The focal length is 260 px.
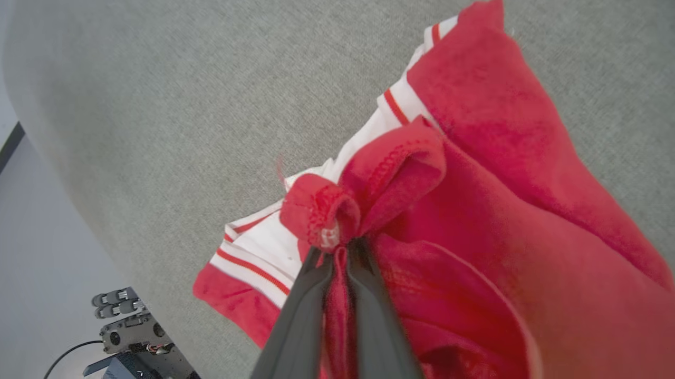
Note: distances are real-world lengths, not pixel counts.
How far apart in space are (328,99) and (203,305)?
153 millimetres

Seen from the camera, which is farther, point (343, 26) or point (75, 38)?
point (75, 38)

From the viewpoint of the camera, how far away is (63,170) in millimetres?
202

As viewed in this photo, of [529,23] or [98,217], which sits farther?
[98,217]

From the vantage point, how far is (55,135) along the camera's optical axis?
0.204 meters

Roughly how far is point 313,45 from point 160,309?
0.666 ft

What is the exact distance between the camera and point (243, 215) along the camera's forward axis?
0.156 m

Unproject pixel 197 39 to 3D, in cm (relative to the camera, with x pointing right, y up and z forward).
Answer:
(-9.2, 10.1, 16.9)

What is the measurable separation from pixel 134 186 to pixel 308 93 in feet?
0.456

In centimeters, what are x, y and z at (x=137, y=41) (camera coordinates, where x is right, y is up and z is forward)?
(-14.3, 10.8, 18.2)

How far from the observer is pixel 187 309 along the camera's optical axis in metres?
0.171

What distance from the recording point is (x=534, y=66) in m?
0.132

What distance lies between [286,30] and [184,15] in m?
0.079

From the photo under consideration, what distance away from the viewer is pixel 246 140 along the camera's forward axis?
15.7 centimetres

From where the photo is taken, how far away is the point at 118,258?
18.9 centimetres

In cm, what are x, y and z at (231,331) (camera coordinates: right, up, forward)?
(-6.6, -9.0, 16.4)

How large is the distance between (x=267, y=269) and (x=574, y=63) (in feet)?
0.662

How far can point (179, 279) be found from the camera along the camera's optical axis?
6.75 inches

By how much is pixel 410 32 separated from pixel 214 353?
0.757 feet

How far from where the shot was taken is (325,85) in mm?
148

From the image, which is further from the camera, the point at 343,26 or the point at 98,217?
the point at 98,217
